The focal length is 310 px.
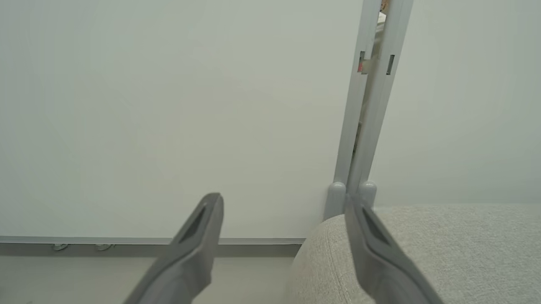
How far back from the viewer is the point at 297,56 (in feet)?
1.874

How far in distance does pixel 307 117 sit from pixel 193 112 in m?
0.221

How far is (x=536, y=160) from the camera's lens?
65.7 cm

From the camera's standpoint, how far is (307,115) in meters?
0.612

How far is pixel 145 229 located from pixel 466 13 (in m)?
0.771

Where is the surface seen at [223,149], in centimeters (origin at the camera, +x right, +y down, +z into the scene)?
(-9.6, -0.5, 62.9)

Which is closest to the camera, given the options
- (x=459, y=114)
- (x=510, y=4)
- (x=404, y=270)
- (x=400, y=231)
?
(x=404, y=270)

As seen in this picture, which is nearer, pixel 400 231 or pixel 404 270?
pixel 404 270

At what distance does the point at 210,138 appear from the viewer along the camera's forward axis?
24.40 inches

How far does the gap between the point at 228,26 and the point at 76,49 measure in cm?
26.5

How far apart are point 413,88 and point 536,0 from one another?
9.36 inches

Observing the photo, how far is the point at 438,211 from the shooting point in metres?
0.363

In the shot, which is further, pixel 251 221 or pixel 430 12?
pixel 251 221

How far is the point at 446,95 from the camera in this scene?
1.979ft

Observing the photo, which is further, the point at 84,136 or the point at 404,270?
the point at 84,136

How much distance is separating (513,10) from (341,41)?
29.9 cm

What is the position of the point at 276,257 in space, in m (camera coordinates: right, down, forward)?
(0.015, 0.281, 0.780)

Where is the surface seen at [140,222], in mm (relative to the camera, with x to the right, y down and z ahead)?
(-302, 162, 685)

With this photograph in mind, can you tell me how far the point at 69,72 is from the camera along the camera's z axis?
561 mm

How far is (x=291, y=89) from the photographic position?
23.30 inches

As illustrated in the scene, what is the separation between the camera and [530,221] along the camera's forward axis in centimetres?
33.5

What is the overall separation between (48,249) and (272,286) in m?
0.605

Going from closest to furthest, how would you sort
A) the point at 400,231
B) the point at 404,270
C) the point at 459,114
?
1. the point at 404,270
2. the point at 400,231
3. the point at 459,114
